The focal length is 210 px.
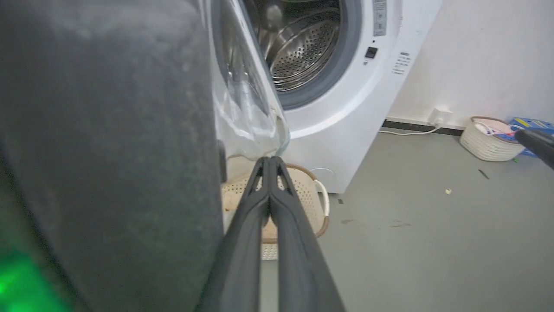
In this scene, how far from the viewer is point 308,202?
0.61 m

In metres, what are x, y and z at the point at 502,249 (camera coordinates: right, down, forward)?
(0.785, 0.342, 0.684)

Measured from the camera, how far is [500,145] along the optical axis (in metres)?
1.06

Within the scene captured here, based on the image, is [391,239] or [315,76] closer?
[315,76]

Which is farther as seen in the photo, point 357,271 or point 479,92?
point 479,92

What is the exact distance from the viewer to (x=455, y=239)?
69.5 centimetres

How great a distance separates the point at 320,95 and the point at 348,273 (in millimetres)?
479

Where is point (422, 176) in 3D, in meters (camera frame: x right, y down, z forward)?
(0.650, 0.115, 0.925)

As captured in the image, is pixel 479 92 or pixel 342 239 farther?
pixel 479 92

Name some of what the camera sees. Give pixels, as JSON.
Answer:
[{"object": "washing machine door", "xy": [247, 98]}]

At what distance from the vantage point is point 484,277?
600mm

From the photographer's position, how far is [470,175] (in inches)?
38.71

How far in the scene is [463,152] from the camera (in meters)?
1.14

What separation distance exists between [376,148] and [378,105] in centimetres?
58.1

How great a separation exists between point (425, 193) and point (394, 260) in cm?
38.4

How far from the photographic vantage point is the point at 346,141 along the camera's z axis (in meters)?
0.59

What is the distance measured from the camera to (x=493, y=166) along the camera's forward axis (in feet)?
3.51

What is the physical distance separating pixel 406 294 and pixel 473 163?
0.92 meters
